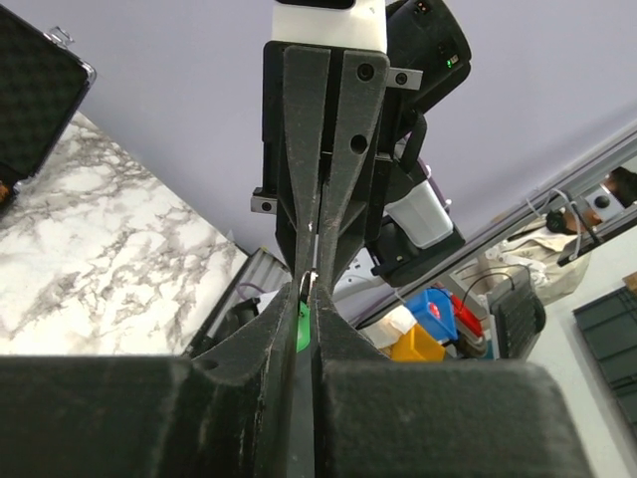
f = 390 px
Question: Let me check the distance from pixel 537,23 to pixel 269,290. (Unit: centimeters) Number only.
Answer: 70.0

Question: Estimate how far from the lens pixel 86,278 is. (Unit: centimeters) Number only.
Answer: 61.0

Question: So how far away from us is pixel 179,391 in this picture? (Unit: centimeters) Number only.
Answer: 3.5

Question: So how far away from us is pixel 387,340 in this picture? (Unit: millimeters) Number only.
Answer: 1031

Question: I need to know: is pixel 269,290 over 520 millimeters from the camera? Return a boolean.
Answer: True

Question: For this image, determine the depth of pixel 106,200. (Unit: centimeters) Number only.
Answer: 72.0

